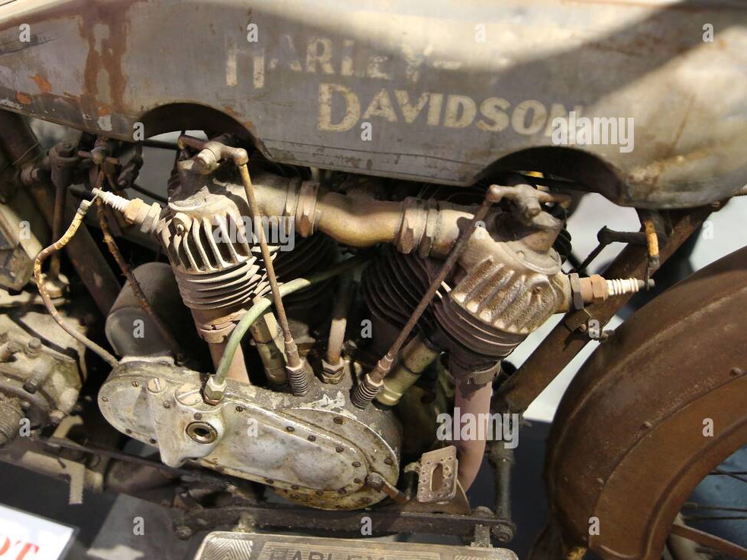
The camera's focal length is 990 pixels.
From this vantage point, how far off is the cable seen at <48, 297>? 0.995 m
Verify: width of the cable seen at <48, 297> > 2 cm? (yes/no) no
